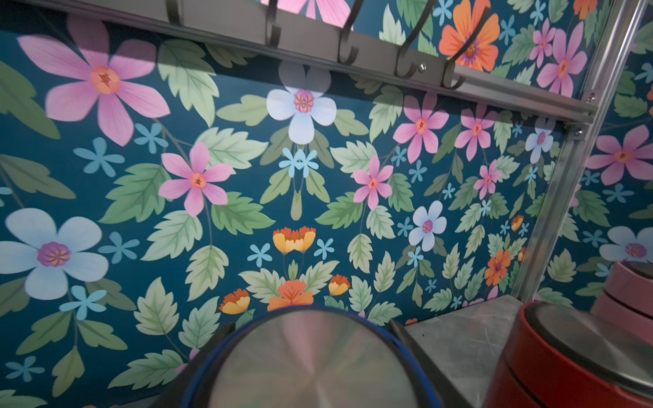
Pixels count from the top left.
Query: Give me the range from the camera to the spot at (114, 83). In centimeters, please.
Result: 21.2
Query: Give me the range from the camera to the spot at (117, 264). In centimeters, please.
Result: 25.3
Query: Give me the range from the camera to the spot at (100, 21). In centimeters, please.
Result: 19.7
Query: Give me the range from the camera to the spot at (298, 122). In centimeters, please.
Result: 28.5
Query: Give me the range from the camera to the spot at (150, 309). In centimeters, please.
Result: 27.6
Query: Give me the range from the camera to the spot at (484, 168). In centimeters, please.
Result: 43.2
